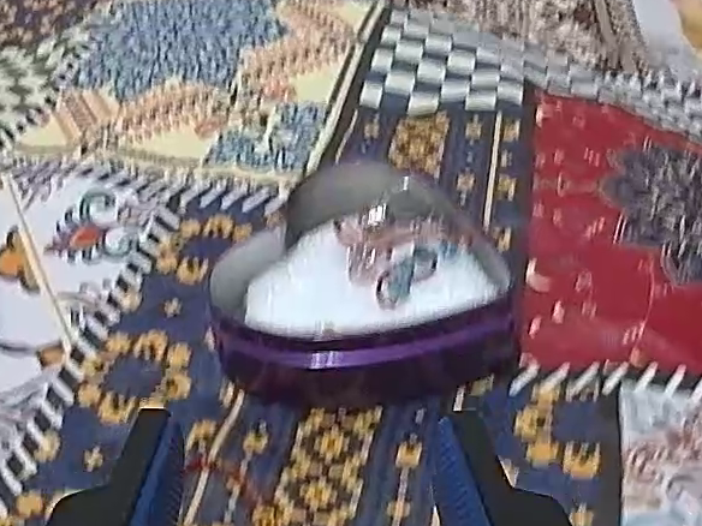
The camera is separated from the purple heart-shaped box at [432, 358] by 8.9 inches.
The width across the purple heart-shaped box at [432, 358] works out to 3.8 inches.
